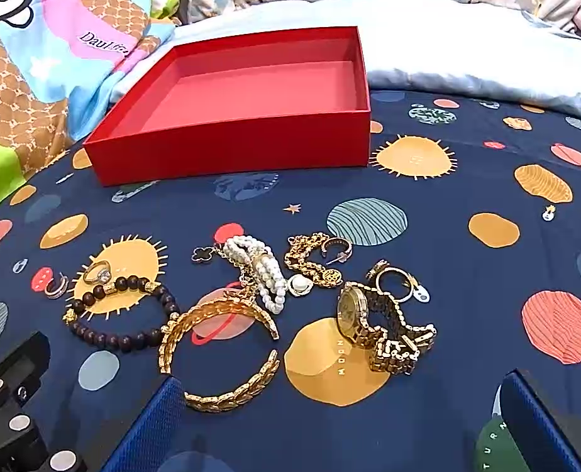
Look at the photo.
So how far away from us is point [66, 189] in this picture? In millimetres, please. 344
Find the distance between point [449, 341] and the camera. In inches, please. 6.3
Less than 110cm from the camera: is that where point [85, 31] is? yes
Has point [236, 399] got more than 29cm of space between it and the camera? no
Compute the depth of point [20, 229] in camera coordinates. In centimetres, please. 29.5
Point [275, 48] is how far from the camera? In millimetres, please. 456
